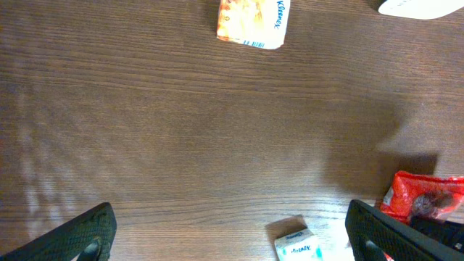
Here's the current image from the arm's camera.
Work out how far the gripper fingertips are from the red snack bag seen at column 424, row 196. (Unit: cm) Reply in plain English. Around 32.3 cm, I'd say.
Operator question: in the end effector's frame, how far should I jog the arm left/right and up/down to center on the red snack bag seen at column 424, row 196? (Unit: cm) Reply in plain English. Move 24.6 cm to the right and 13.4 cm down.
